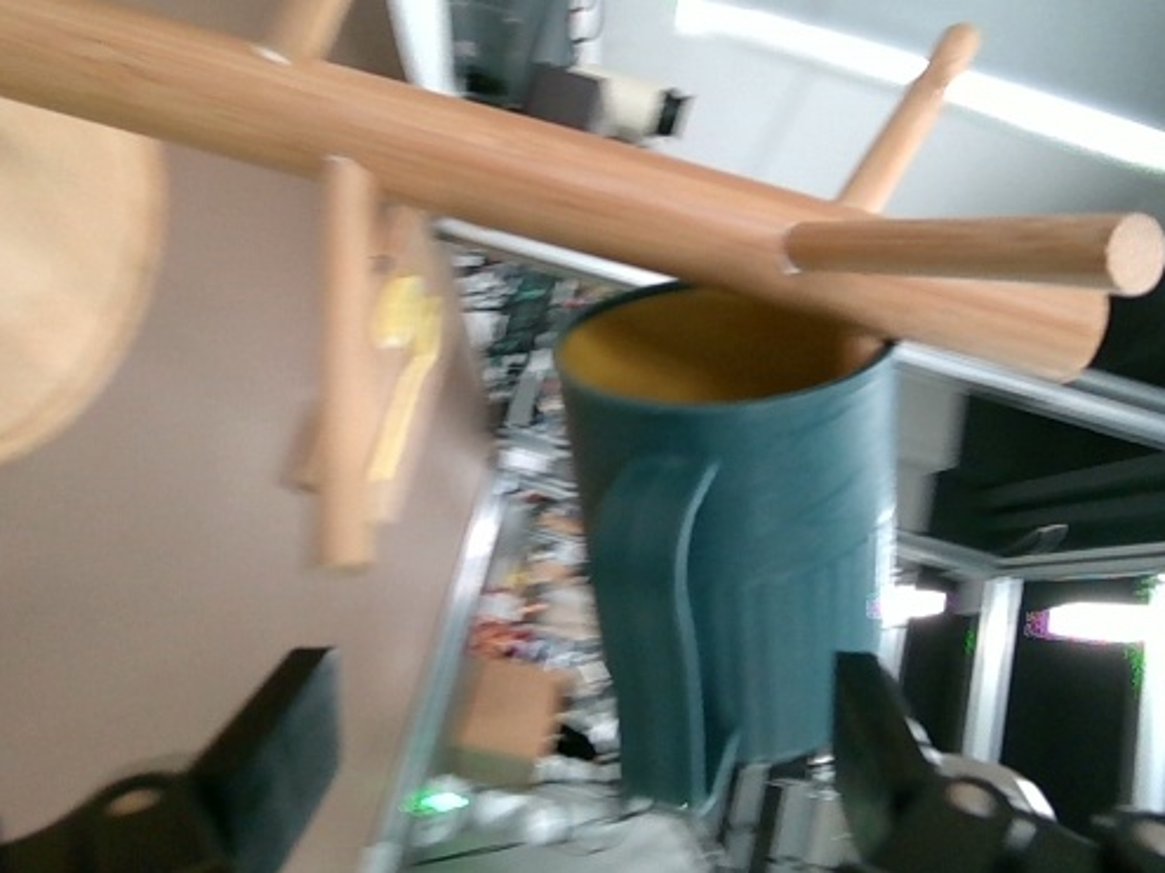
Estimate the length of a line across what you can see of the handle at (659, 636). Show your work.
Actual span ≈ 7.3 cm
Edge pixels: (649, 457), (670, 802)
Span in pixels = √((670 - 649)² + (802 - 457)²) = 346 px
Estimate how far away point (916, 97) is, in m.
0.218
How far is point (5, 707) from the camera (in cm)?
36.1
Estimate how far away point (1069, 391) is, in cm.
85.4
